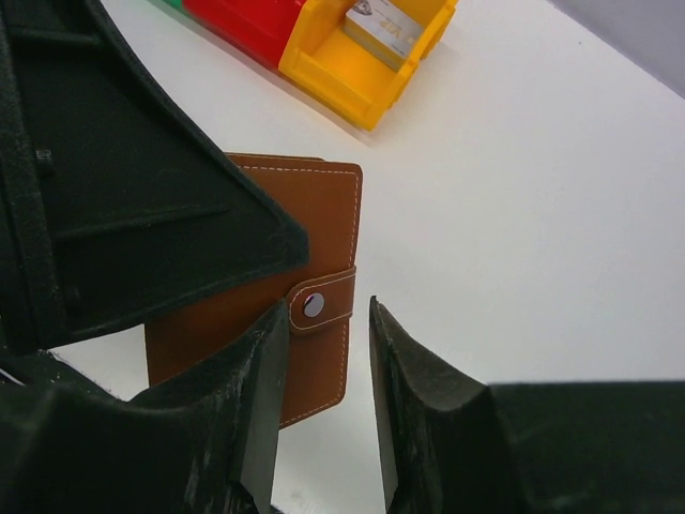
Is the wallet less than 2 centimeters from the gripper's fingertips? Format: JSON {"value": false}
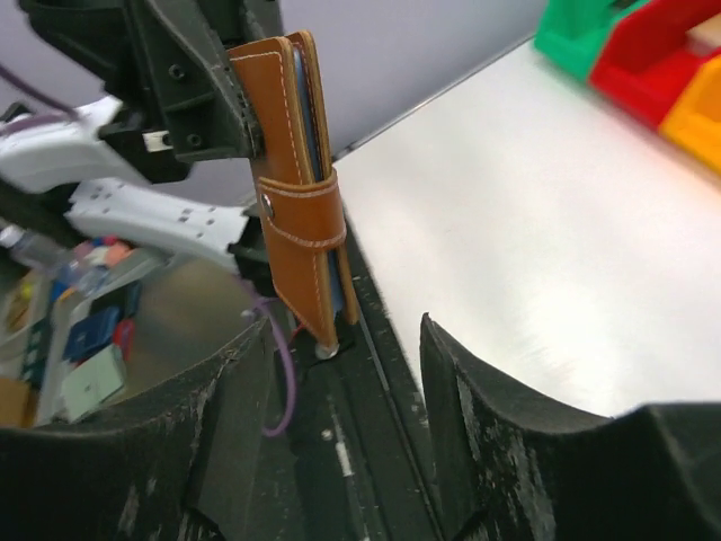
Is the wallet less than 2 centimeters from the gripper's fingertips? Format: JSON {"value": false}
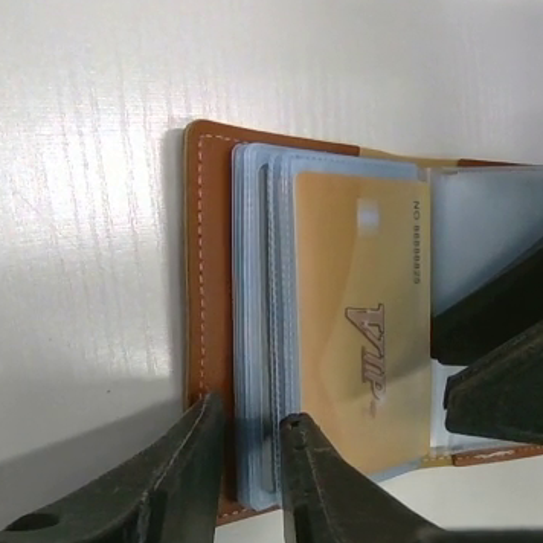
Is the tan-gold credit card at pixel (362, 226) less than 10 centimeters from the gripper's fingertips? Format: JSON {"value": true}
